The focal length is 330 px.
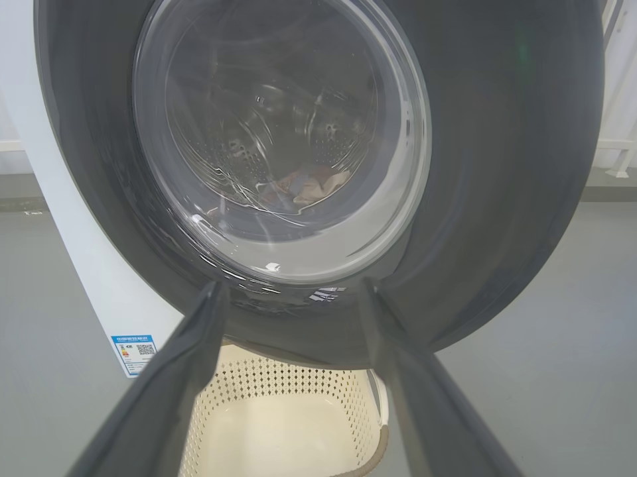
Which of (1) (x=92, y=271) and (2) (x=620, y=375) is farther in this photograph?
(2) (x=620, y=375)

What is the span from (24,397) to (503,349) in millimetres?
927

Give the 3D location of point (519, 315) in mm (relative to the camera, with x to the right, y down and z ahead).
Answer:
(475, 183, 777)

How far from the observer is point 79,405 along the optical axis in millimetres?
536

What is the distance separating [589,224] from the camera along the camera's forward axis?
121.0 centimetres

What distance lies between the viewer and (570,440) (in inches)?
20.33

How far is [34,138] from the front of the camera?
334 millimetres

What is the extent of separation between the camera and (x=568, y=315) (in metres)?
0.778

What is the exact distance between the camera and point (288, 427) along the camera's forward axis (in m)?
0.533

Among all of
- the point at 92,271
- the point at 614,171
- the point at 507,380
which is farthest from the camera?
the point at 614,171

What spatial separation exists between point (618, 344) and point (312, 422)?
678 millimetres

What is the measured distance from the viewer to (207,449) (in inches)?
19.31

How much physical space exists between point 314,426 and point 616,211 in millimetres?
1507

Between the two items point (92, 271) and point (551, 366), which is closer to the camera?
point (92, 271)

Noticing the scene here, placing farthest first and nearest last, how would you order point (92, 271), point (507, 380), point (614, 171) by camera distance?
1. point (614, 171)
2. point (507, 380)
3. point (92, 271)

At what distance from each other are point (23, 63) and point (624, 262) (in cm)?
144.0

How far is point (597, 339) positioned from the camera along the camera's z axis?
70.9cm

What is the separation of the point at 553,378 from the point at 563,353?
0.287 feet

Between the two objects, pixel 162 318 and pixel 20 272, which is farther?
pixel 20 272

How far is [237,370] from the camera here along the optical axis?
1.743 ft

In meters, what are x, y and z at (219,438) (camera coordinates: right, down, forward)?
(-0.158, 0.323, 0.511)

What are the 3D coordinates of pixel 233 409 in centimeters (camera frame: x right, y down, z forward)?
(-14.5, 29.4, 54.6)

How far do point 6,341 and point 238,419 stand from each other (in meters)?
0.537
